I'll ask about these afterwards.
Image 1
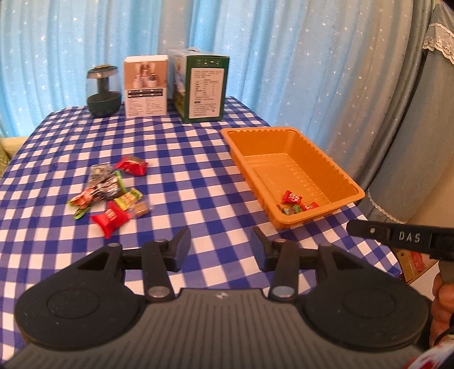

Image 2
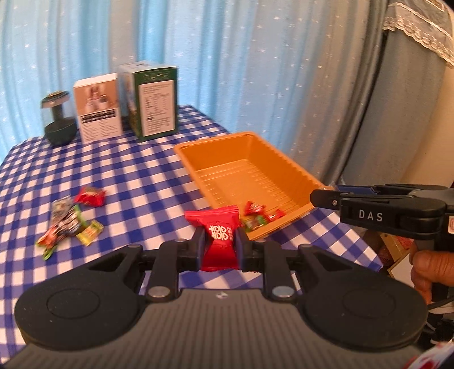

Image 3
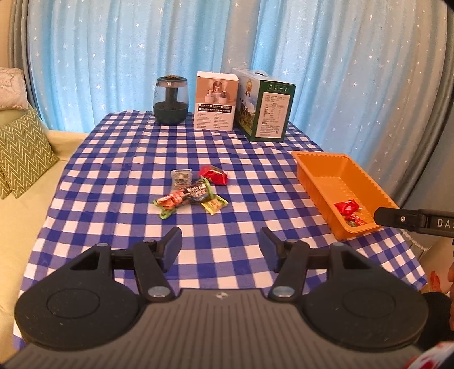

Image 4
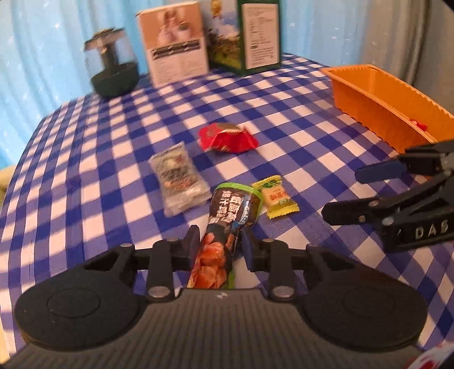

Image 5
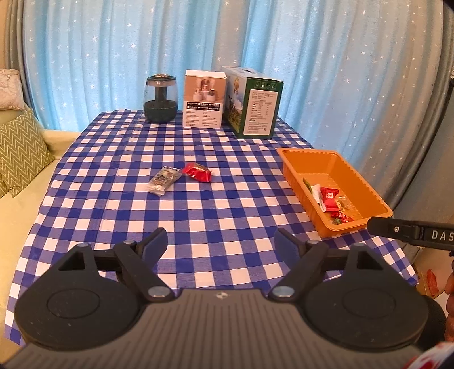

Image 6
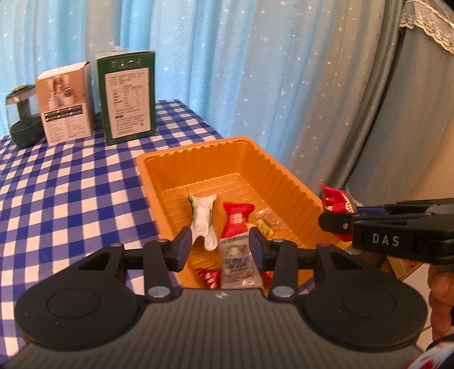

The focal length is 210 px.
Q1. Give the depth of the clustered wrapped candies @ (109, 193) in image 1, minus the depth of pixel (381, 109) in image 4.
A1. 11.3 centimetres.

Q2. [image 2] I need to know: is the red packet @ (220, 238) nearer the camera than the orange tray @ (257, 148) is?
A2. Yes.

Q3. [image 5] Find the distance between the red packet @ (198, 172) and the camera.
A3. 46.7 centimetres.

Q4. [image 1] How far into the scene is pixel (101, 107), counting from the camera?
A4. 56.9 centimetres.

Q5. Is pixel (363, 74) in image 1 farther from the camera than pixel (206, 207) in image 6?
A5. Yes.

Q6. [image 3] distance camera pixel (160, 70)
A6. 85.7 centimetres.

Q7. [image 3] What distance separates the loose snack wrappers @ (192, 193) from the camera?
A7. 40.1 centimetres.

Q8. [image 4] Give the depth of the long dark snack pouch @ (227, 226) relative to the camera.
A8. 15.2 centimetres.

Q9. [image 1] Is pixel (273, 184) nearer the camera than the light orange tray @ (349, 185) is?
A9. No.

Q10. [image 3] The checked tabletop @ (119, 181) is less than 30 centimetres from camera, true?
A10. No.

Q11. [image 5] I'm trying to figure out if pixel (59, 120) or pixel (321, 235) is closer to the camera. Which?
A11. Pixel (321, 235).

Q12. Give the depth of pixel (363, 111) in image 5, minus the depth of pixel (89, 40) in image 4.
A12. 56.4 centimetres.

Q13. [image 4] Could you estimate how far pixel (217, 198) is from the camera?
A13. 17.1 centimetres.

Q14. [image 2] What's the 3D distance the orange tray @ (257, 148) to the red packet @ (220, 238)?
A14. 39.4 centimetres.

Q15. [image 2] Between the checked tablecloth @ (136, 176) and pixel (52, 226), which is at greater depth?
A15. The checked tablecloth @ (136, 176).

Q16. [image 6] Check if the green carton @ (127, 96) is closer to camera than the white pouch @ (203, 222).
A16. No.

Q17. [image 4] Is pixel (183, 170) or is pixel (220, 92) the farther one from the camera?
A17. Pixel (220, 92).

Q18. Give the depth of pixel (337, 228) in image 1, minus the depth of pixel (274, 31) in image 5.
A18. -35.5 centimetres.

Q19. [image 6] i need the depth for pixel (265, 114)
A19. 85.7 centimetres.

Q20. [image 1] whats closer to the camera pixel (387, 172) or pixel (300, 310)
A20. Pixel (300, 310).

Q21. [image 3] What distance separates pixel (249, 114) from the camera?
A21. 64.6 centimetres.

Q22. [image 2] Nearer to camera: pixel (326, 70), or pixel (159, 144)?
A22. Pixel (159, 144).

